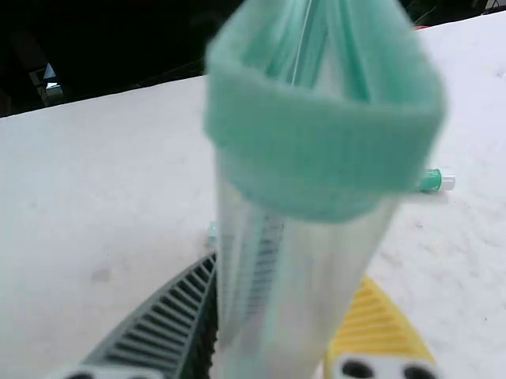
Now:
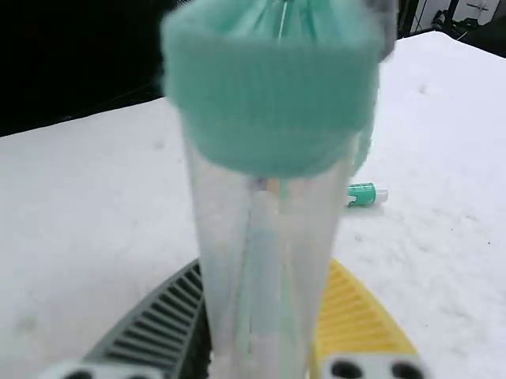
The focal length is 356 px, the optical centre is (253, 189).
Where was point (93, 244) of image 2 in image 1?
[157, 207]
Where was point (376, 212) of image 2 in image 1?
[440, 200]
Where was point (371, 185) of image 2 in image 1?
[437, 171]
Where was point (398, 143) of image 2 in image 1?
[471, 128]
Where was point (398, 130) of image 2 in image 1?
[472, 115]
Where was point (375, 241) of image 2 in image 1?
[437, 229]
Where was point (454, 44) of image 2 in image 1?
out of view
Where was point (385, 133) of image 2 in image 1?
[456, 116]
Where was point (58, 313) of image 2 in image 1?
[126, 267]
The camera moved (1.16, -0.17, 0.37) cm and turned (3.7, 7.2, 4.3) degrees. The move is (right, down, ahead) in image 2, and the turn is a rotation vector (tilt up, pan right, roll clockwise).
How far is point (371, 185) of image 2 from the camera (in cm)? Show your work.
In image 1: (437, 171)
Lens distortion: small
Without the rotation = (437, 171) rotated by (-3.7, -7.2, -4.3) degrees = (382, 183)
Parallax in x = 382 - 371 = 11 px
Pixels from centre = 382 - 253 = 129 px
Depth = (focal length * move right - pixels from centre * move ahead) / parallax = (356 * 1.16 - 129 * 0.37) / 11 = (412.96 - 47.73) / 11 = 365.23 / 11 = 33.2 cm
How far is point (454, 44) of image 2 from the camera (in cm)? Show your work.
In image 1: out of view, so can't triangulate
Depth ≈ 62.6 cm
